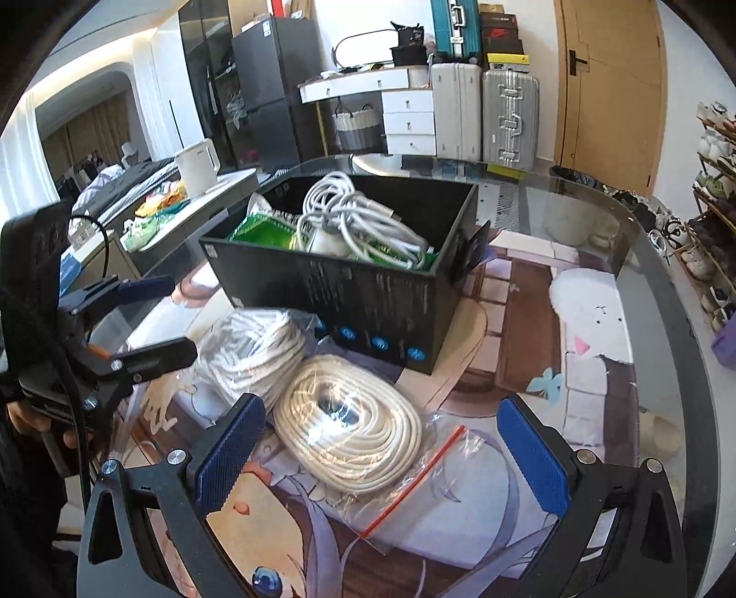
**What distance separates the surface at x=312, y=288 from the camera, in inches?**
Around 6.4 in

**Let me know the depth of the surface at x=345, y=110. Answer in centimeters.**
Around 187.8 cm

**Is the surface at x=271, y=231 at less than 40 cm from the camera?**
Yes

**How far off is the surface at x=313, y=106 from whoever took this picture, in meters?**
Around 1.942 m

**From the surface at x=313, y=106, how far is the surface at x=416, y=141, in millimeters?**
Around 1058 mm

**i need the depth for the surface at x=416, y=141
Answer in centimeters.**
Around 177.1 cm

